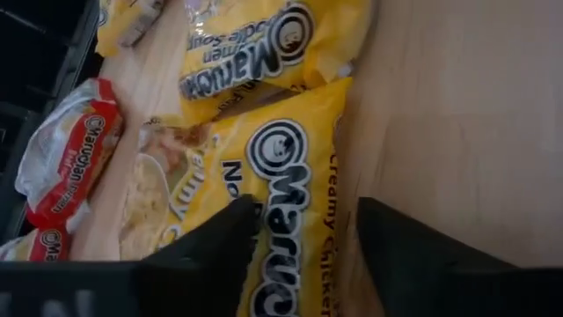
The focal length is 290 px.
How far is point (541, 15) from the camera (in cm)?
8.7
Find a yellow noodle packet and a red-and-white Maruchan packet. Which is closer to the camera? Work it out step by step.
Yellow noodle packet: at (284, 43), depth ~ 11.3 cm
Red-and-white Maruchan packet: at (73, 142), depth ~ 24.1 cm
Comparison: 11.3 < 24.1
Closer to the camera: yellow noodle packet
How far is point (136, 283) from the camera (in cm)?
3.4
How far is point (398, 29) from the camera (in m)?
0.115
